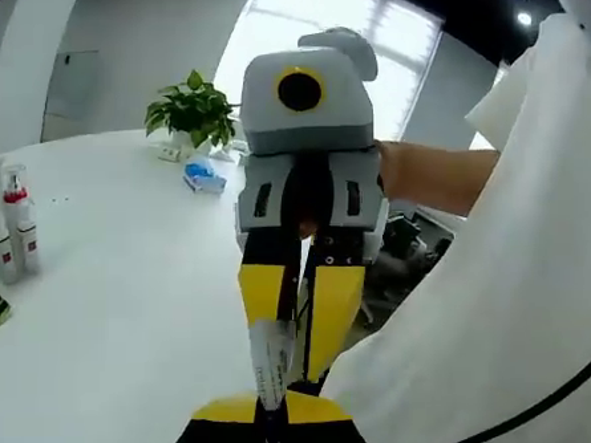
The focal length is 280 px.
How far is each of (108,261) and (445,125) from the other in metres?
2.65

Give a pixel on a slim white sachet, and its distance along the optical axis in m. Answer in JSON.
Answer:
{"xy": [271, 368], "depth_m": 0.096}

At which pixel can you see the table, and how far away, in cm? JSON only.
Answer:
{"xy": [110, 326], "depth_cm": 28.8}

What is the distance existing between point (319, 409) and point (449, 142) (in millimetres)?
2698

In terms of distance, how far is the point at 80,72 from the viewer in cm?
208.6

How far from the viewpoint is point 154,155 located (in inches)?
40.87

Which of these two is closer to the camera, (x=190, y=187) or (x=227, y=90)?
(x=190, y=187)

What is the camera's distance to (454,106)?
213.2 cm

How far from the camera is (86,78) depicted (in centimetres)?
212.6

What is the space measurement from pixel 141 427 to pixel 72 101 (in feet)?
11.34

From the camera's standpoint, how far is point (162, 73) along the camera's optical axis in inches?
86.01

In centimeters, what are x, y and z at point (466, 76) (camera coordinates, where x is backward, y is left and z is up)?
(-202.6, -162.6, 142.6)

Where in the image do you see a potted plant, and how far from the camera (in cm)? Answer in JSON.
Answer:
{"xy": [190, 116], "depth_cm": 96.4}

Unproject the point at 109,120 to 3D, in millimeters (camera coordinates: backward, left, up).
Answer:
(-2312, 1861, 1141)

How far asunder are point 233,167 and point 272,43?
1.61 meters

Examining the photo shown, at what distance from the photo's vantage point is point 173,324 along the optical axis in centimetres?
34.3

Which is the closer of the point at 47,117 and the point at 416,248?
the point at 416,248

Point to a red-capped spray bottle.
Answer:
[23, 228]

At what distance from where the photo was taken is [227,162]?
4.315 ft

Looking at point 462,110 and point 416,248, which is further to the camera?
point 462,110

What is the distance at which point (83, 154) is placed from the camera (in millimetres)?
806
